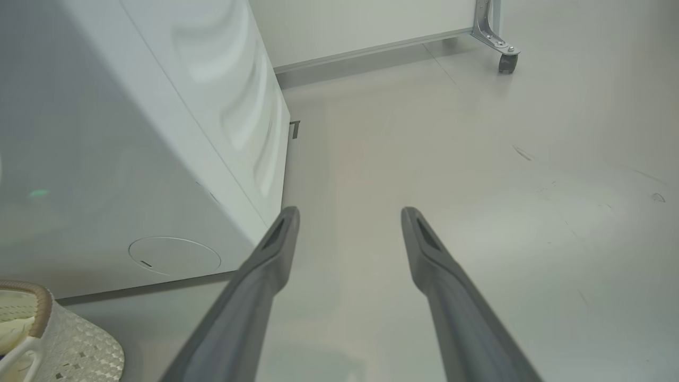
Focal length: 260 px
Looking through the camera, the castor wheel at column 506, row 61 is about 68.2 centimetres away.
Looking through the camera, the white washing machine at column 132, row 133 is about 21.5 centimetres away.
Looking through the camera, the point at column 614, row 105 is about 52.8 centimetres away.
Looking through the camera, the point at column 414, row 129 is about 61.3 centimetres away.
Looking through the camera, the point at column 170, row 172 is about 24.9 centimetres away.
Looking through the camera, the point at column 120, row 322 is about 41.0 centimetres away.
